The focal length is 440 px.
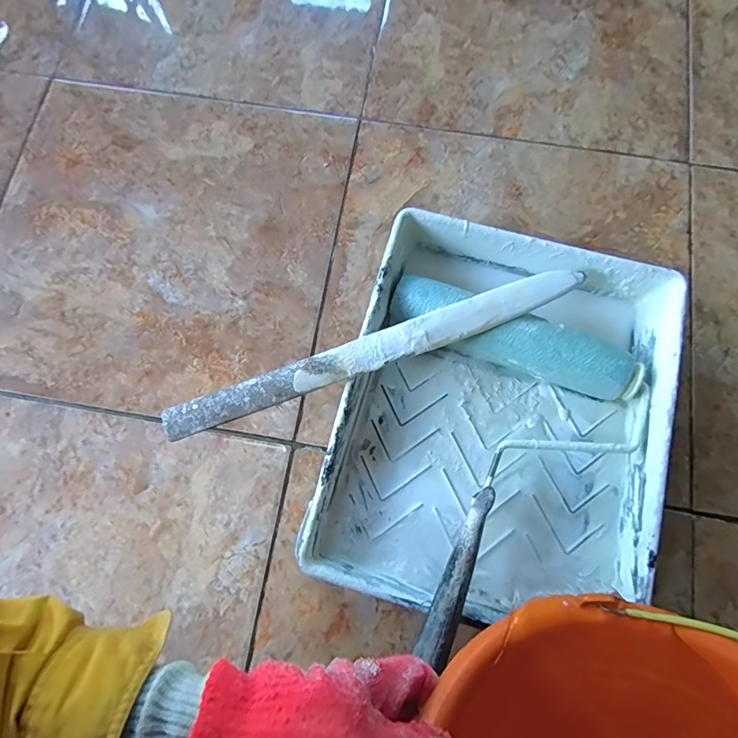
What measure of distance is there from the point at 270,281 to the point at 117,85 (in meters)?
0.346

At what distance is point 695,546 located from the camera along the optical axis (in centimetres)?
42.6

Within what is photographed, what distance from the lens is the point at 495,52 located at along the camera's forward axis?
570 millimetres

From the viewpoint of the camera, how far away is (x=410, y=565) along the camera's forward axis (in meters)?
0.387

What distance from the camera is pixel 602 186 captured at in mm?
521

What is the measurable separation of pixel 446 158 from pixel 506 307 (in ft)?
0.778

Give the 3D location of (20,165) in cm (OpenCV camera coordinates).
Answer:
(-42.6, -24.9, 53.8)

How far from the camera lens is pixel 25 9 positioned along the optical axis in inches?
23.56

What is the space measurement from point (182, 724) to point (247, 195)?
0.490 meters

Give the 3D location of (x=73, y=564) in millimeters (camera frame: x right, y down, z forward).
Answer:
(-287, 190, 428)

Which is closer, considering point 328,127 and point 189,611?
point 189,611

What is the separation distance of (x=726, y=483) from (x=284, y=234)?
0.529 meters

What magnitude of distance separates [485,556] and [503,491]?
6.0 cm

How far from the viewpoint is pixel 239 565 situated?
0.425 metres

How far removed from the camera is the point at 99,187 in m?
0.528

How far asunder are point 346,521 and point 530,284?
0.276 metres

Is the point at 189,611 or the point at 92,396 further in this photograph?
the point at 92,396

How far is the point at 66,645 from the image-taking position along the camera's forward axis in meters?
0.249

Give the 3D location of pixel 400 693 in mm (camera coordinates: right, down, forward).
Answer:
(18, 191, 260)

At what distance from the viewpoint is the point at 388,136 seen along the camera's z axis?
54.0 centimetres

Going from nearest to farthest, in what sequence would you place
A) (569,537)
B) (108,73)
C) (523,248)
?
(569,537), (523,248), (108,73)

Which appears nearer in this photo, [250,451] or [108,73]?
[250,451]

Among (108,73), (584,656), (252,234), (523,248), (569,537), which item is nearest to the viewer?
(584,656)
